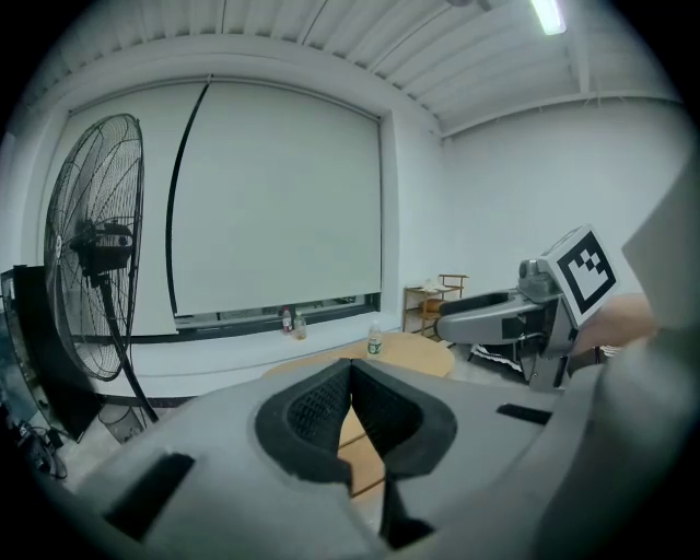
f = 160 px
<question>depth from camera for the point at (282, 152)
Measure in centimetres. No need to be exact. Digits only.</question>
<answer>104</answer>
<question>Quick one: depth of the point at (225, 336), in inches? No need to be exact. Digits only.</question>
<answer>43</answer>
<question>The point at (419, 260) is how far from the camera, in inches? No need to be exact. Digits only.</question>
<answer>65</answer>
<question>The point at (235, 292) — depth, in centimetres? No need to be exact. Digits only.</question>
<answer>100</answer>
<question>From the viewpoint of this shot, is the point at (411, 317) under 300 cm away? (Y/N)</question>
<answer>Y.</answer>
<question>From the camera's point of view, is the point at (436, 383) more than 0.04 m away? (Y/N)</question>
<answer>Y.</answer>
